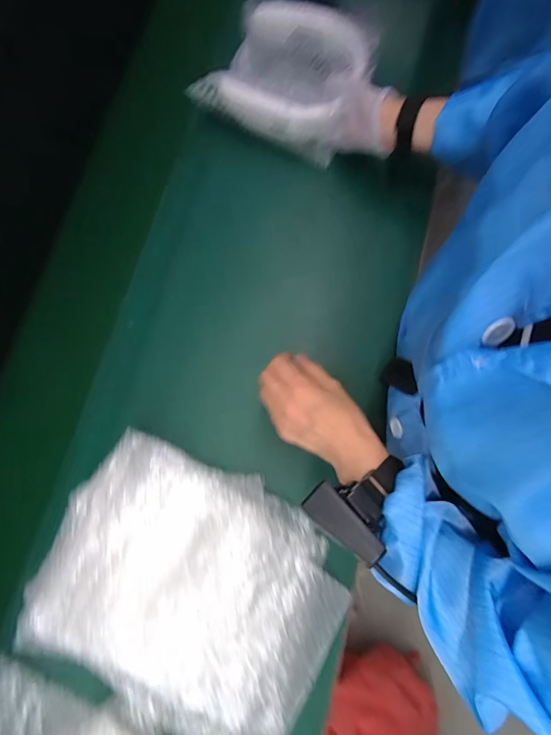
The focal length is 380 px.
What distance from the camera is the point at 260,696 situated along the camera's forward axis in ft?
1.37

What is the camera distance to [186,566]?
1.424 ft

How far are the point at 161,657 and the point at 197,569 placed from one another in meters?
0.10

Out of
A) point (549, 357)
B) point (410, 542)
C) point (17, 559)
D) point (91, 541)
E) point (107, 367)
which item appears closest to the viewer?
point (549, 357)

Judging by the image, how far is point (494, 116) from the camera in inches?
13.95

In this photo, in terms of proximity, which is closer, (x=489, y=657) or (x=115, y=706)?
(x=489, y=657)

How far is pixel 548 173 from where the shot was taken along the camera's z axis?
22.5 centimetres

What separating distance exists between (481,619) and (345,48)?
0.65 meters

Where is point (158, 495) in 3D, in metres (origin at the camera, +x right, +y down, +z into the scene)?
(-0.133, 0.143, 0.433)

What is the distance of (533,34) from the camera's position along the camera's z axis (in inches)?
23.05

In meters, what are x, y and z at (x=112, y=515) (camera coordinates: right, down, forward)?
(-0.178, 0.160, 0.419)

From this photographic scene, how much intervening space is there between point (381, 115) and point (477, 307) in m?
0.36

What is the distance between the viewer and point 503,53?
1.998 feet

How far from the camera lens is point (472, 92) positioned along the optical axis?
1.280ft

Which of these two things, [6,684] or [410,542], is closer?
[410,542]

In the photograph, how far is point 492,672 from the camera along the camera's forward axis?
0.753 ft

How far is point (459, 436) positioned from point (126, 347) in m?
0.42

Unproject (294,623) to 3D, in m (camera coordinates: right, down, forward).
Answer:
(0.020, 0.283, 0.434)

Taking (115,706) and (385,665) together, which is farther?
(385,665)

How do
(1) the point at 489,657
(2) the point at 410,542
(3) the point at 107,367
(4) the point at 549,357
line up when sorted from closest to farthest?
1. (4) the point at 549,357
2. (1) the point at 489,657
3. (2) the point at 410,542
4. (3) the point at 107,367

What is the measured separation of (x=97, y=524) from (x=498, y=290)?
0.43m

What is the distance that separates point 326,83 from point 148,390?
48.3 centimetres

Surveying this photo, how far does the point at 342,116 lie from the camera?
1.597 ft
